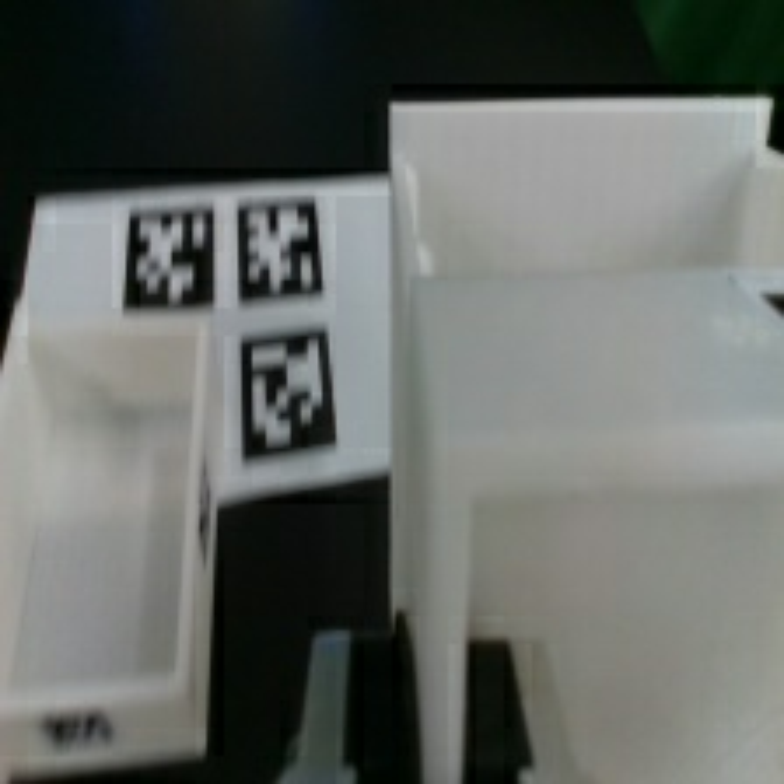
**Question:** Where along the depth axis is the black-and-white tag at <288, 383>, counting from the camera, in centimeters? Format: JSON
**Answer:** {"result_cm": 30}

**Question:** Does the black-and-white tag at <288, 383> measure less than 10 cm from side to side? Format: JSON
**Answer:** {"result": true}

